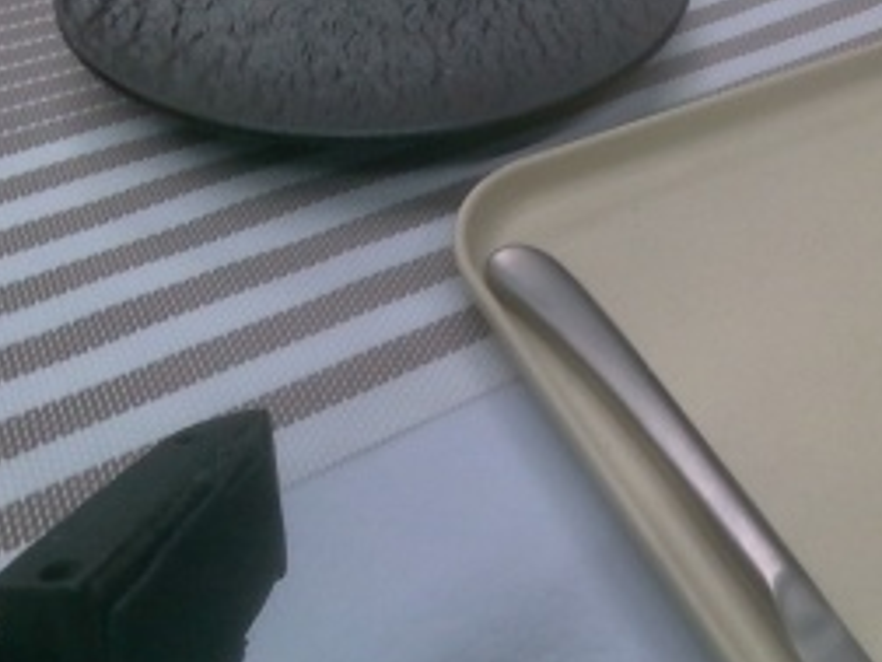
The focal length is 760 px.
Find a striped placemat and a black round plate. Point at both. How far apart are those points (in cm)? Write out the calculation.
Striped placemat: pixel (92, 274), depth ~ 19.7 cm
Black round plate: pixel (288, 54), depth ~ 24.1 cm
Offset across the image ~ 8.6 cm
Depth offset = 24.1 - 19.7 = 4.4 cm
Distance = sqrt(offset across the image**2 + depth offset**2) = sqrt(8.6**2 + 4.4**2) = 9.7 cm
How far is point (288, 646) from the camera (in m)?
0.147
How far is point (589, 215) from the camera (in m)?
0.212
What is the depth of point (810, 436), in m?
0.176
